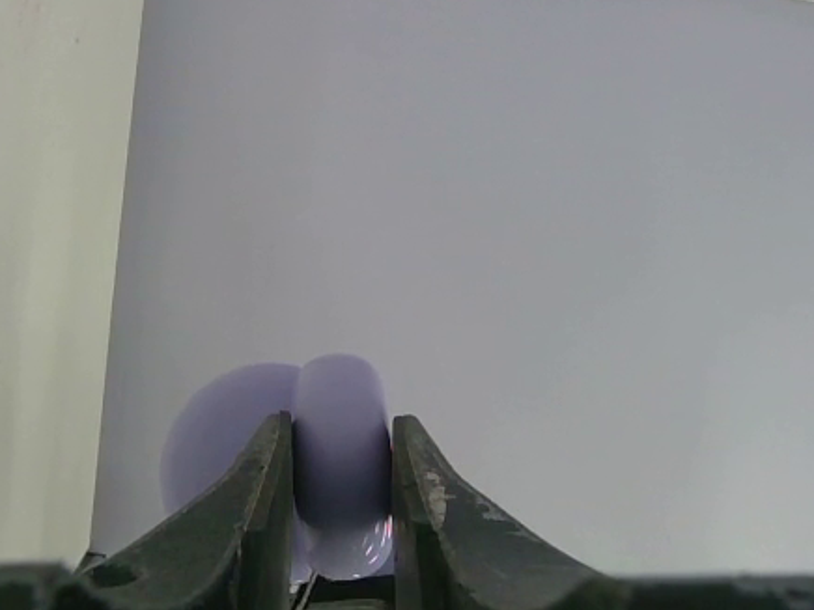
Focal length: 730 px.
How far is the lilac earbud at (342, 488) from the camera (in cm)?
15.1
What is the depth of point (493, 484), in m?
0.824
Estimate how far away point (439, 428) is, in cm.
80.9
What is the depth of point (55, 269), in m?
0.506
